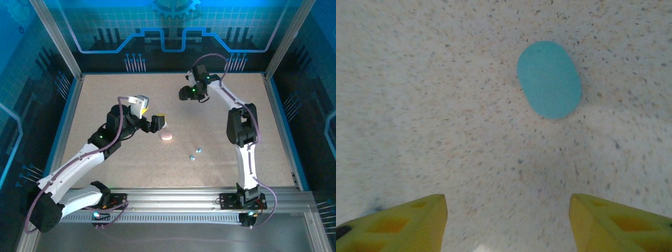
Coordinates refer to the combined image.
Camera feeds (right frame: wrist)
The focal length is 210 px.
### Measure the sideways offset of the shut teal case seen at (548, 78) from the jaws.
30 mm right.

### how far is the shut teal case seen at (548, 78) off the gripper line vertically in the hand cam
38 mm up.

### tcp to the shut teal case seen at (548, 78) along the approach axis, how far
82 mm.

